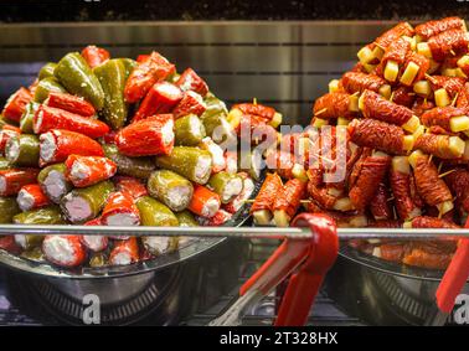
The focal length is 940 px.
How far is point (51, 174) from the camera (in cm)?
64.1
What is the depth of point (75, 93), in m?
0.689
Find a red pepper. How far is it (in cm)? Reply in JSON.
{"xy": [67, 122], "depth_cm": 66.1}
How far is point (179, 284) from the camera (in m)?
0.565
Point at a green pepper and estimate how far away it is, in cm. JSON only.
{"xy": [113, 92], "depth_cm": 69.5}
